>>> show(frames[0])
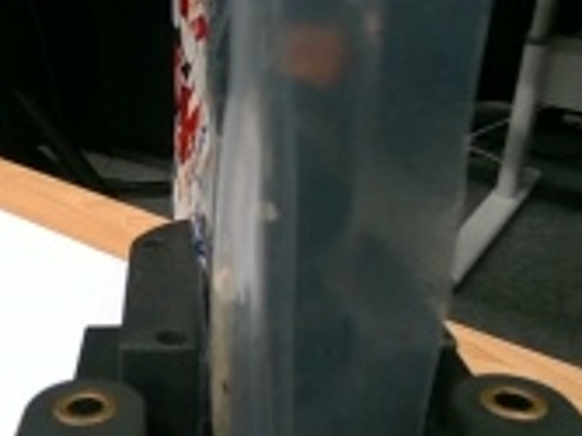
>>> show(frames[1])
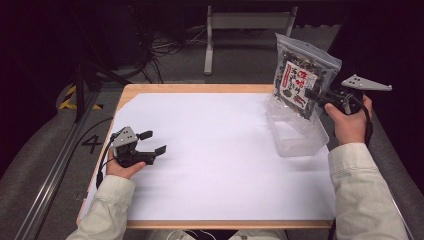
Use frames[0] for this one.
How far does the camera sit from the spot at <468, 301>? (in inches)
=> 57.6
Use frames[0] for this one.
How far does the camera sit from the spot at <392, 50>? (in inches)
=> 2.3
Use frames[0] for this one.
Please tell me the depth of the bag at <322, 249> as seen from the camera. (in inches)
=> 2.5
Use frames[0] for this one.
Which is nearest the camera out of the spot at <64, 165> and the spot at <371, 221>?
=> spot at <371, 221>
